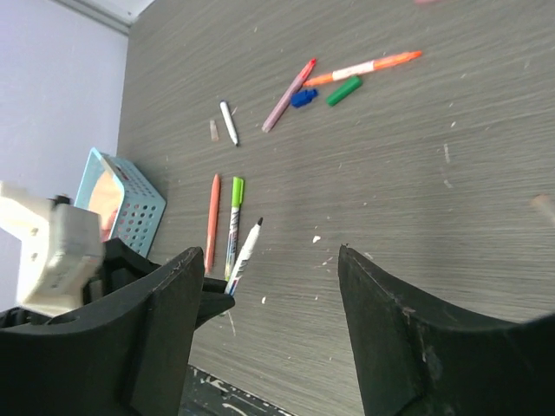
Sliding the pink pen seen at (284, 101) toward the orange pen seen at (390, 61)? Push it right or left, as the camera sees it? right
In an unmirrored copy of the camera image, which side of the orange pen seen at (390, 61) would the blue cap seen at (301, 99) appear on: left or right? left
